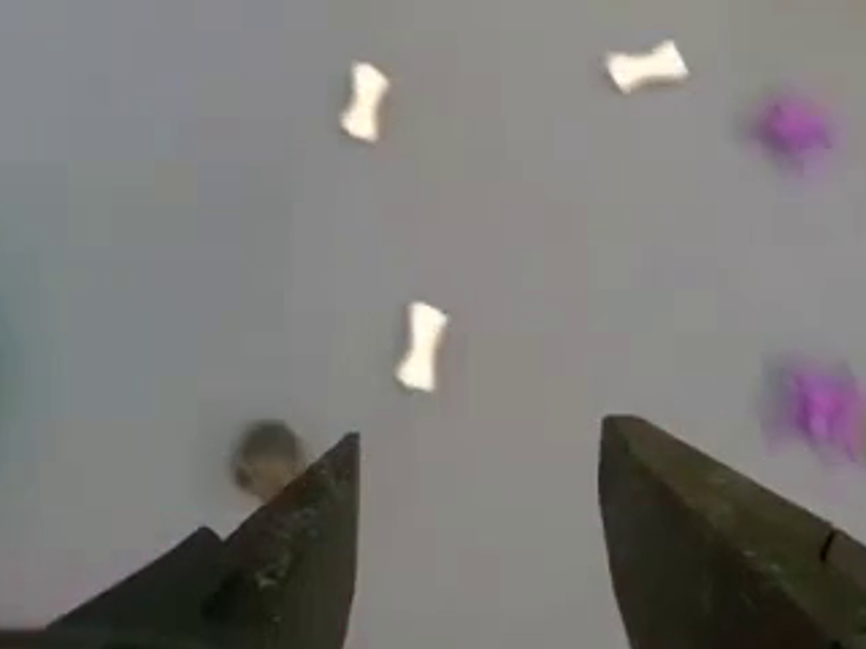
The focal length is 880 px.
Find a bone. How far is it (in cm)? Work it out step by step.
Pixel: (428, 317)
Edge pixels: (414, 387), (430, 308)
Size in the image = √((430 − 414)² + (387 − 308)²) = 81 px
Physical size ≈ 2.4 cm
Depth = focal length × physical size ÷ size in the image = 880 × 2.4 ÷ 81 = 26.1 cm
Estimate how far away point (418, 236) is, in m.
0.27
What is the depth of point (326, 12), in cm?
30.4
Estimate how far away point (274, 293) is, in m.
0.27
